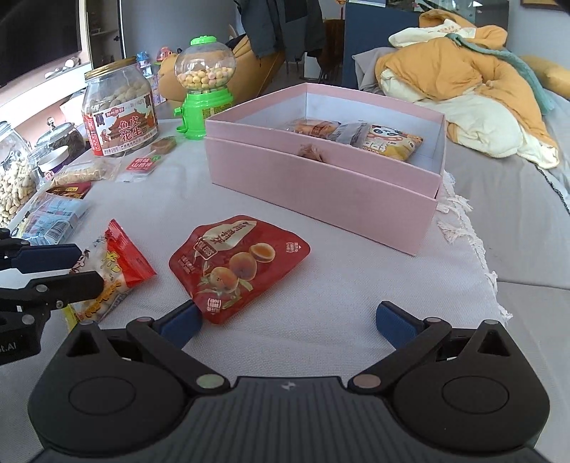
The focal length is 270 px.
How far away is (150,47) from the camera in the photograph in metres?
2.15

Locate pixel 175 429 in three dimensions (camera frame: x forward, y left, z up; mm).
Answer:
(39, 22, -37)

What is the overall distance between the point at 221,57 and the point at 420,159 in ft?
0.96

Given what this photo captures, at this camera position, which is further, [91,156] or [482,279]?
[91,156]

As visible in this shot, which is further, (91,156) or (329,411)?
(91,156)

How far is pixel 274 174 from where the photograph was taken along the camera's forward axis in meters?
0.21

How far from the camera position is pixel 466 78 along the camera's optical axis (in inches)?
22.89

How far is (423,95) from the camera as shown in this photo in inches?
27.85

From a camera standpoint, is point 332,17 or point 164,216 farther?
point 332,17

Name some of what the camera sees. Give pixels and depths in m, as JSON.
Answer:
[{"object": "pink box", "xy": [321, 189], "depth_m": 0.192}, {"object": "white cloth", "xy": [338, 285], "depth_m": 0.168}, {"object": "red egg pouch", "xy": [235, 265], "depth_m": 0.159}]

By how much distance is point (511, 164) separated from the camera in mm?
479

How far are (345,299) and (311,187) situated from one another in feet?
0.28

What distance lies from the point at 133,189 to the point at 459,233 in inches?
13.02

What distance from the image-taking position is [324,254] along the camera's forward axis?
0.612 ft

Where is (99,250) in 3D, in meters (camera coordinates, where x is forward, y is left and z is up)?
(0.157, 0.136, -0.007)

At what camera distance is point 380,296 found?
16.1 cm

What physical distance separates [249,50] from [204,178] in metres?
1.27

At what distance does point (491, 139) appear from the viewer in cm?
47.6
